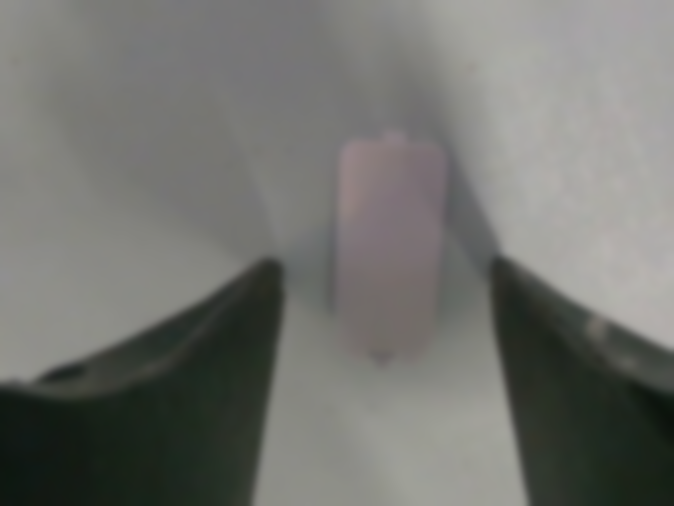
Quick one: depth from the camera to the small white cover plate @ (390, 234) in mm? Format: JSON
{"result_mm": 148}
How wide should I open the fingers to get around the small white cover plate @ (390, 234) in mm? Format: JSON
{"result_mm": 29}
